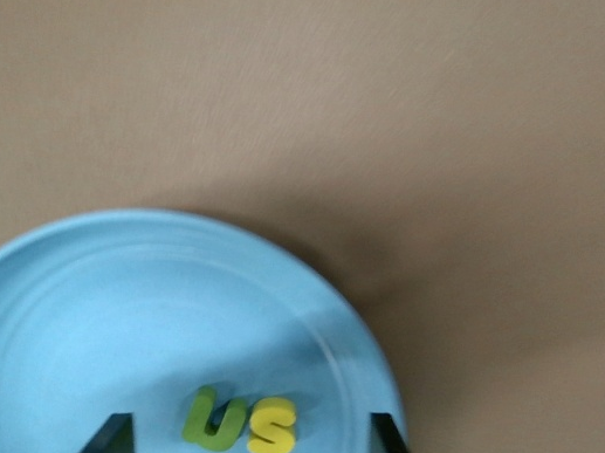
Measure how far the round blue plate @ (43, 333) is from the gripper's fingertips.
roughly 9.7 cm
